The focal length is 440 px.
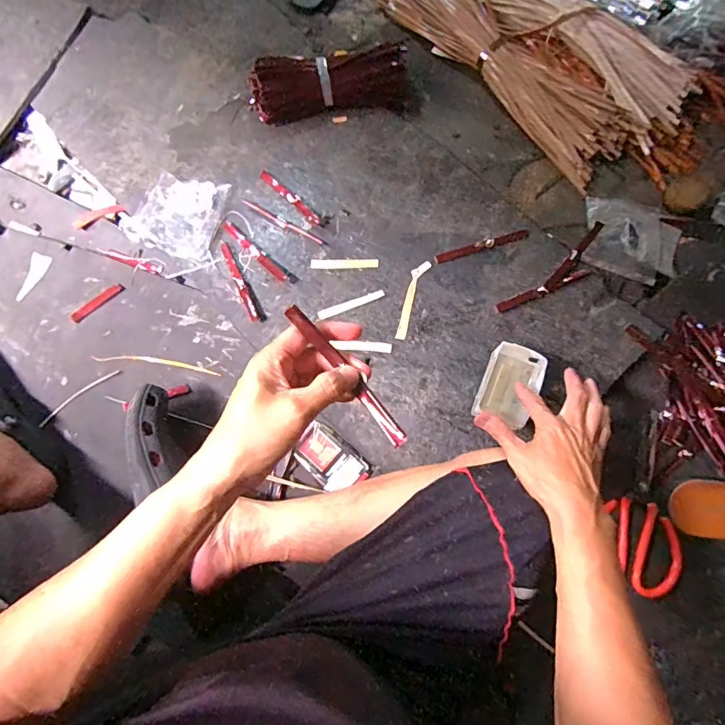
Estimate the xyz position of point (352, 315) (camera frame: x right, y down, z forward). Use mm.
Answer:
(-14, -68, 639)

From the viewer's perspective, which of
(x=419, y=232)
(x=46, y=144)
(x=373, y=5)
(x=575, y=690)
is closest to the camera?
(x=575, y=690)

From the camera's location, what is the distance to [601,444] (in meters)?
0.473

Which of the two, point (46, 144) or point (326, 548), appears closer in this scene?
point (326, 548)

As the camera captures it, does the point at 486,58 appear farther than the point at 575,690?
Yes

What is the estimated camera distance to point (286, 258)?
2.174 feet

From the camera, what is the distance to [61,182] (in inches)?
28.85

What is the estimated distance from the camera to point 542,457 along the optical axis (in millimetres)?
448

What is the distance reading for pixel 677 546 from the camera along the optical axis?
22.02 inches

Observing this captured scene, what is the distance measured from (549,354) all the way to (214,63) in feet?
2.434

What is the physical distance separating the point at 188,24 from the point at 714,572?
118.7cm

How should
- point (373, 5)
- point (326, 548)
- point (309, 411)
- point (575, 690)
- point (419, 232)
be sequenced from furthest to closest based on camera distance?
point (373, 5) → point (419, 232) → point (326, 548) → point (575, 690) → point (309, 411)

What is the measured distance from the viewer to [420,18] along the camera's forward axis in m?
0.787

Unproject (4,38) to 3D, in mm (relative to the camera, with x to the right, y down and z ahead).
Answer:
(-674, -610, 833)

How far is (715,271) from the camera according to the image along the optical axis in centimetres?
66.7

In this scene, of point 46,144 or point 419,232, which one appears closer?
point 419,232

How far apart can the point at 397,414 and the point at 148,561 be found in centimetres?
37.0

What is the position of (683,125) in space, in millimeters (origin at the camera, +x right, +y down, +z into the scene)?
(526, -388, 724)

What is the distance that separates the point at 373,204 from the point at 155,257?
0.346 metres

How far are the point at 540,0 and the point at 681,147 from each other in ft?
1.103

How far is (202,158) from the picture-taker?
2.365 ft

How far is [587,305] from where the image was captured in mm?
623

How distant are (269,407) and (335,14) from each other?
0.862 meters
